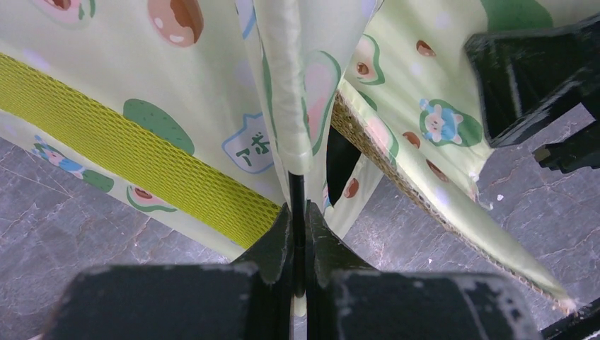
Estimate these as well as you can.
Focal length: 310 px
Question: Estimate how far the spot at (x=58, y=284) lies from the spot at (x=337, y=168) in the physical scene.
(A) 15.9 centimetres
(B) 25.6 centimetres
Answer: B

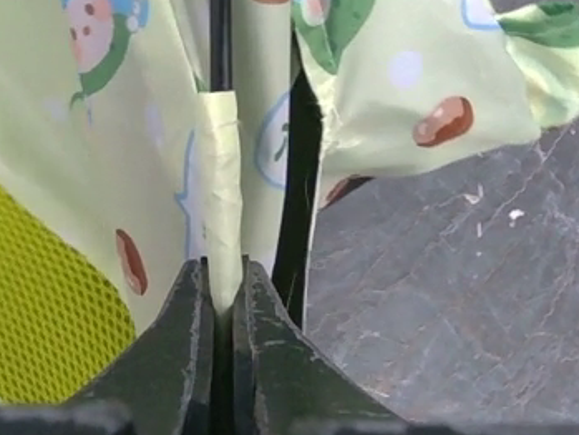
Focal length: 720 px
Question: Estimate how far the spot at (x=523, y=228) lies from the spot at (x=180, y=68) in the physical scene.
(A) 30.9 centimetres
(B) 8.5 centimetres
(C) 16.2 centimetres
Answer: A

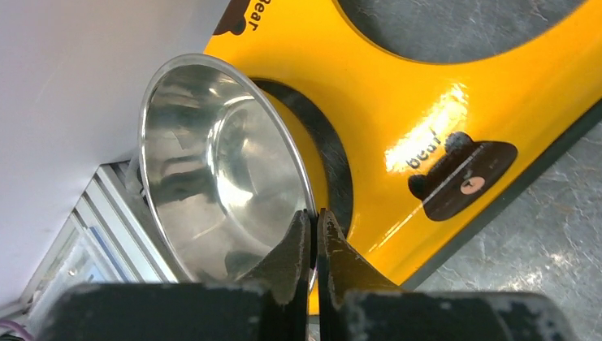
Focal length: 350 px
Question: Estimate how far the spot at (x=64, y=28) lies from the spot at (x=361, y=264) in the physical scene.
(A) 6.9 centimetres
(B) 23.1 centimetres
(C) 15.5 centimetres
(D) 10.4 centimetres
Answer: B

